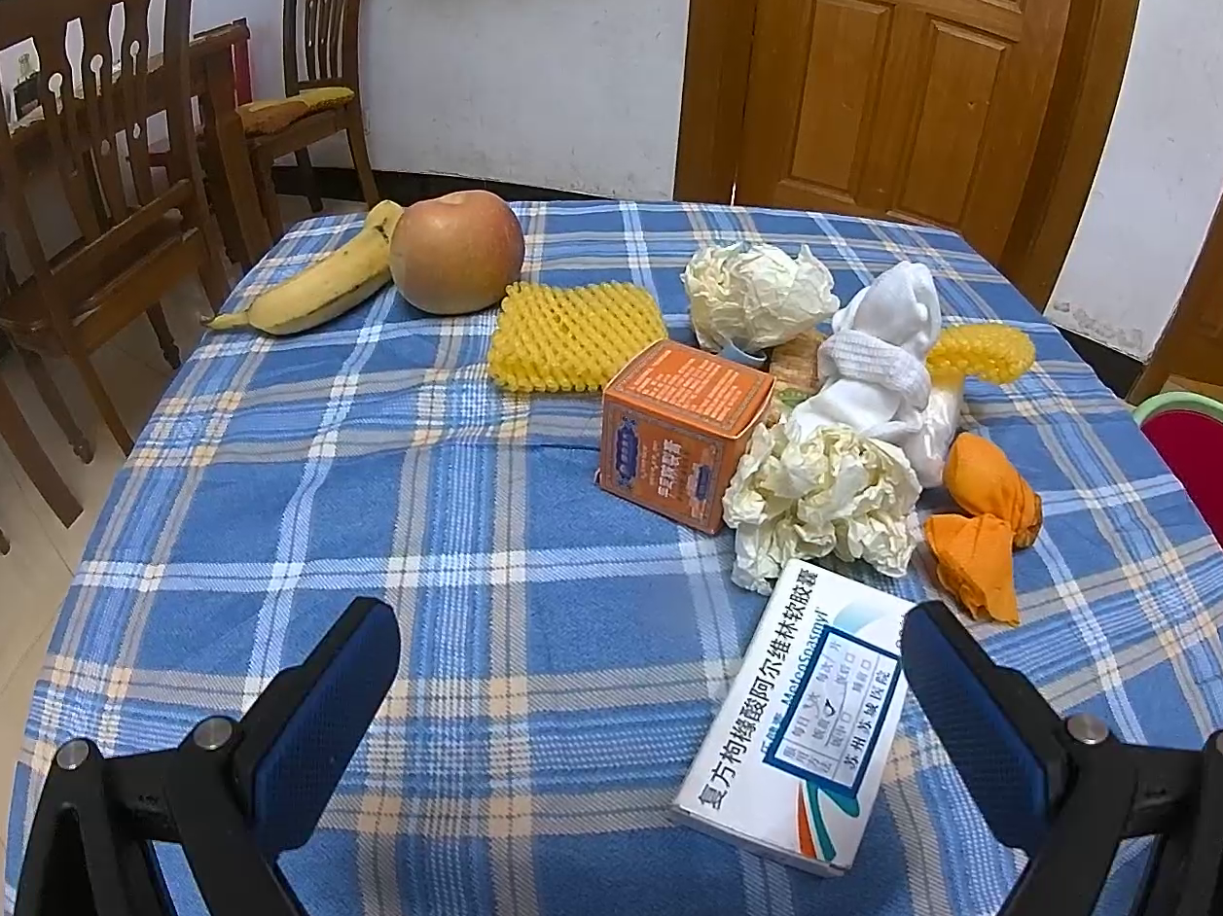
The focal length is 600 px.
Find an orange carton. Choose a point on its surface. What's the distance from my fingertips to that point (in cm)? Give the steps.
Where the fingertips would meet: pixel (653, 588), depth ≈ 13.1 cm
Orange carton: pixel (687, 434), depth ≈ 18.7 cm
Forward = object depth − fingertip depth = 18.7 − 13.1 = 5.6 cm
Right of the fingertips ≈ 1.0 cm
Down from the fingertips ≈ -3.4 cm
Straight-line distance = √(forward² + right² + down²) = √(5.6² + 1.0² + (-3.4)²) = 6.6 cm
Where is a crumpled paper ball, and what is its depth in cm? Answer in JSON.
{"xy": [821, 492], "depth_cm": 17.6}
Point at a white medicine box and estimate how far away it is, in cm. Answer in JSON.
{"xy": [794, 722], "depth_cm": 14.4}
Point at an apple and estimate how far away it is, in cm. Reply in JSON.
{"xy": [457, 250], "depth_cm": 26.7}
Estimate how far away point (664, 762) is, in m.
0.15
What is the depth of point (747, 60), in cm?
130.7
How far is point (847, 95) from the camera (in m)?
1.30
